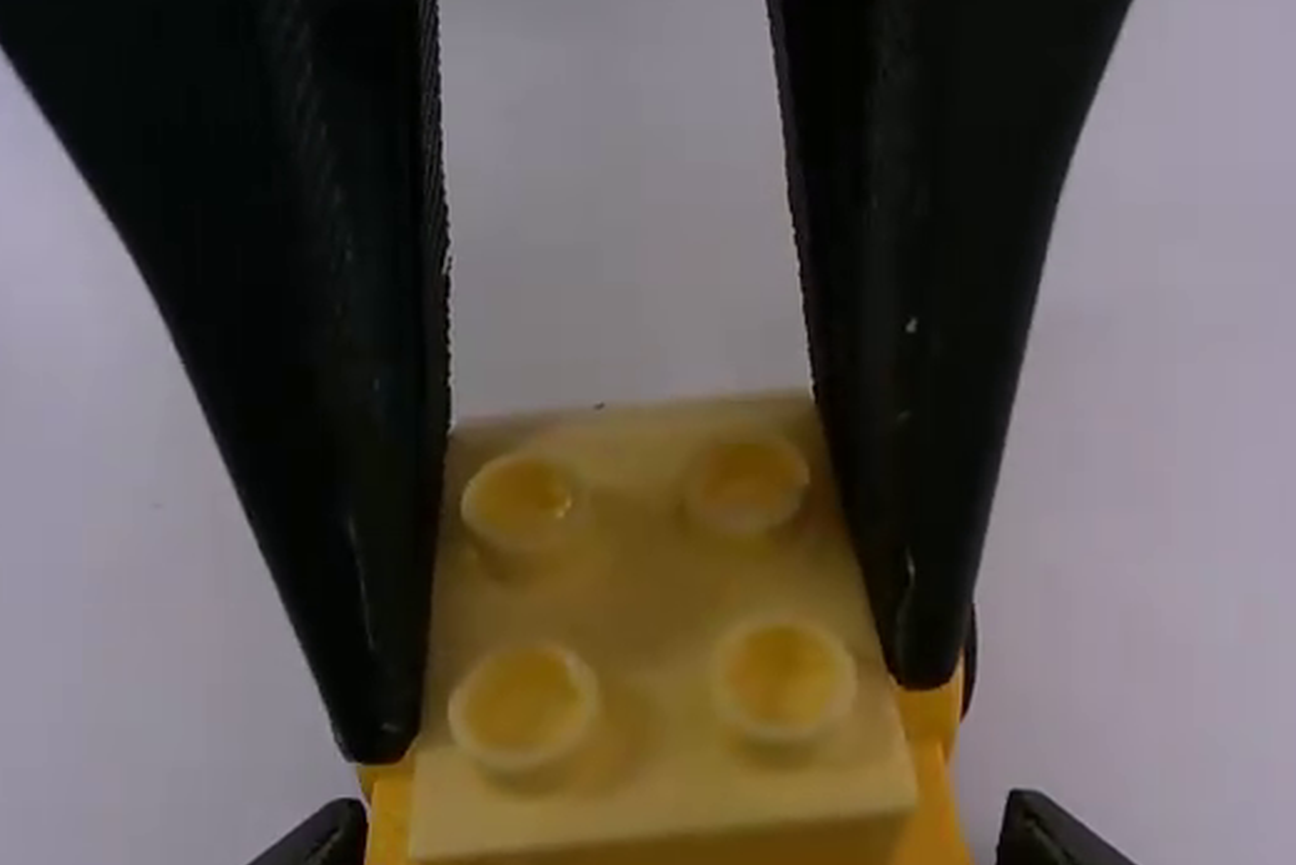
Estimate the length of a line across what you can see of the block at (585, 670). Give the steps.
Actual size ~ 3.4 cm
Edges: (428, 689), (873, 636)
Apparent size = sqrt((873 - 428)**2 + (689 - 636)**2) = 448 px
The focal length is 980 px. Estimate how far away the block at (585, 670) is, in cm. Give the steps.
Distance from the camera = focal length * actual size / apparent size = 980 * 3.4 / 448 = 7.4 cm
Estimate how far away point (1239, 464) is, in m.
0.139
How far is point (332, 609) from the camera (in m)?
0.065
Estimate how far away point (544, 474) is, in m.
0.080
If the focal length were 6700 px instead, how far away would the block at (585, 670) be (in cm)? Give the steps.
Distance from the camera = focal length * actual size / apparent size = 6700 * 3.4 / 448 = 50.8 cm
